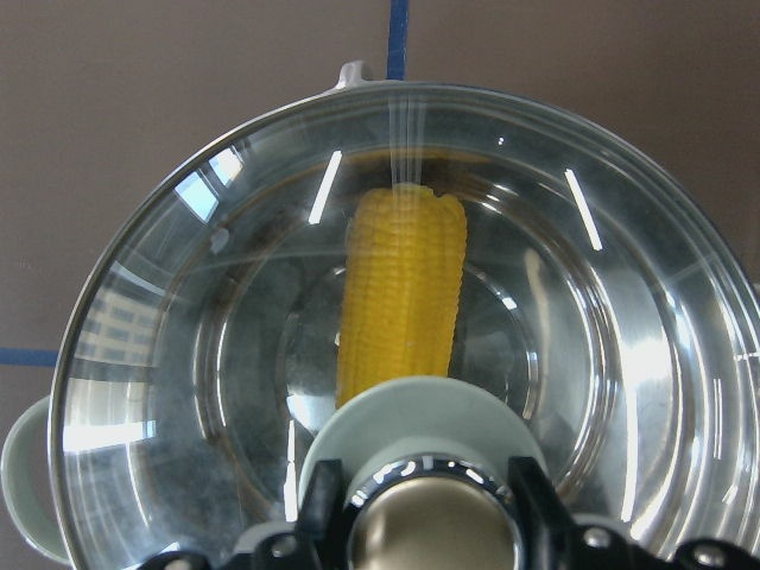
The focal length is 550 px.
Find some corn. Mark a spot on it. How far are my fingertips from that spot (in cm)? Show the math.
Where the fingertips would meet: pixel (424, 487), depth ≈ 16.0 cm
Corn: pixel (404, 298), depth ≈ 22.2 cm
Forward = object depth − fingertip depth = 22.2 − 16.0 = 6.2 cm
Right of the fingertips ≈ -0.4 cm
Down from the fingertips ≈ -5.3 cm
Distance = √(forward² + right² + down²) = √(6.2² + (-0.4)² + (-5.3)²) = 8.2 cm
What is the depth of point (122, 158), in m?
0.313
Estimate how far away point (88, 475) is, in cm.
18.6
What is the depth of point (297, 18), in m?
0.306
